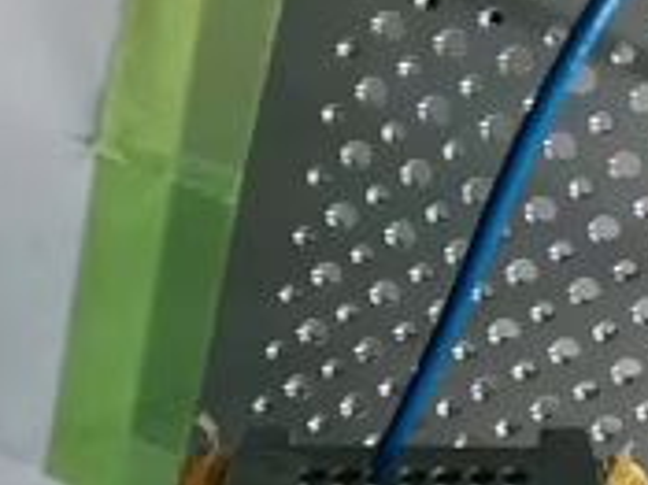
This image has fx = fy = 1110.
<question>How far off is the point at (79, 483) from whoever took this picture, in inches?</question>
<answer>About 16 inches from the camera.</answer>
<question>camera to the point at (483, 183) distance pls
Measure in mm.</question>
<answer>Maybe 341 millimetres.</answer>
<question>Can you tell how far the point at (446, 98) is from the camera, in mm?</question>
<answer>Looks like 341 millimetres.</answer>
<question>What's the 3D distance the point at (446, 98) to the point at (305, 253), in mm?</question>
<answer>My estimate is 67 millimetres.</answer>
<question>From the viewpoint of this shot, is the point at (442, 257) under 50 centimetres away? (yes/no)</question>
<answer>yes</answer>
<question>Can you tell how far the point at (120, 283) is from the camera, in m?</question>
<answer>0.38 metres or so.</answer>
